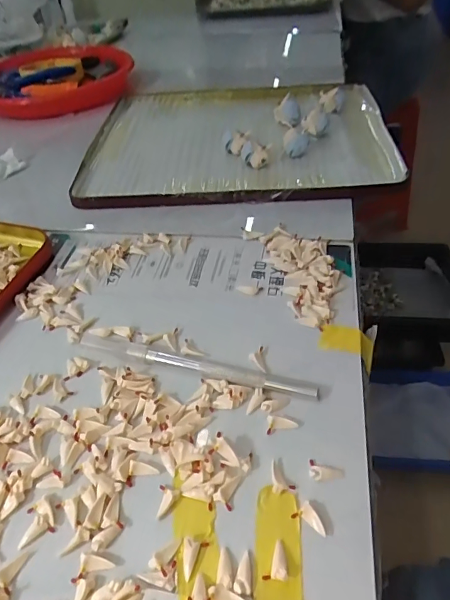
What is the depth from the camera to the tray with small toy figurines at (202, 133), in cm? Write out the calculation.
Opposite edges: (71, 184), (408, 168)
Real size parallel to the image plane ≈ 35.9 cm
Size in pixels = √((408 − 71)² + (184 − 168)²) = 337 px
Focal length ≈ 450 px
Depth = focal length × real size ÷ size in pixels = 450 × 35.9 ÷ 337 = 47.9 cm
